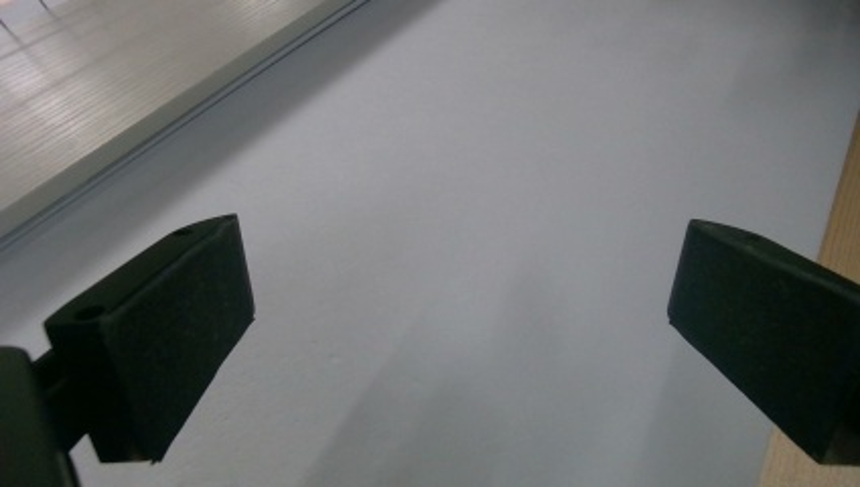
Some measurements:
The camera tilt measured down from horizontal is 54°.
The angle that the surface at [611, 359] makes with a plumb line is 90°.
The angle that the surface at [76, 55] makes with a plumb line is 89°.
